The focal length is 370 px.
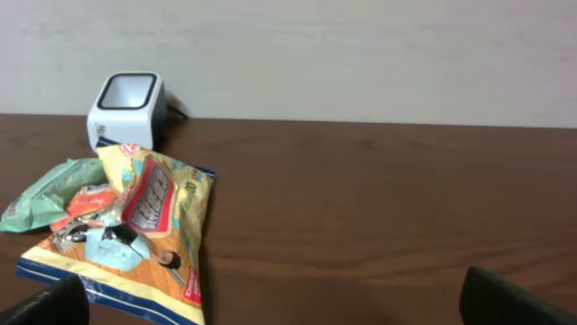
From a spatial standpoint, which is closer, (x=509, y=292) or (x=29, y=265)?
(x=509, y=292)

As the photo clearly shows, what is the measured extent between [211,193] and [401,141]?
288 mm

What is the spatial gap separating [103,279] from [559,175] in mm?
514

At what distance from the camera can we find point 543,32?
54.0cm

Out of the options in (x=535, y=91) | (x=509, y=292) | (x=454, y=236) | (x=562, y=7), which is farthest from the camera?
(x=535, y=91)

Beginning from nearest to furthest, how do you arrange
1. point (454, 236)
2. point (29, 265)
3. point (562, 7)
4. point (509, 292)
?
1. point (509, 292)
2. point (29, 265)
3. point (454, 236)
4. point (562, 7)

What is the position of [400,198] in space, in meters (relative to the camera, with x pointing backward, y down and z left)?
(-0.420, 0.040, -0.125)

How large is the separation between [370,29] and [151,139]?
350 mm

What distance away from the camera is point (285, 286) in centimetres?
30.5

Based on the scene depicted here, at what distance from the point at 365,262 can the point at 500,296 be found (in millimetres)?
258

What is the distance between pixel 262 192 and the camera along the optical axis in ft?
1.40

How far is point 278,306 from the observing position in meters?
0.29

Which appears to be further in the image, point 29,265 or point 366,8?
point 366,8

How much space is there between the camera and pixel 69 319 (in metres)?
0.08

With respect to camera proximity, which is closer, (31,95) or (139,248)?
(139,248)

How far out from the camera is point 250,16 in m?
0.54

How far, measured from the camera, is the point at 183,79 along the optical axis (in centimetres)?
59.1

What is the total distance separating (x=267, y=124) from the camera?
595mm

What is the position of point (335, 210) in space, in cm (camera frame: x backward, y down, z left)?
(-39.7, 5.2, -5.0)

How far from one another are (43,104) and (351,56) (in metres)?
0.53

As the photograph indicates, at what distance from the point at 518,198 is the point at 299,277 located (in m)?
0.28

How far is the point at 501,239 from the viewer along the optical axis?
0.36m

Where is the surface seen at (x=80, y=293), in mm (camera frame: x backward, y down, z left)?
(-85, 32, 50)
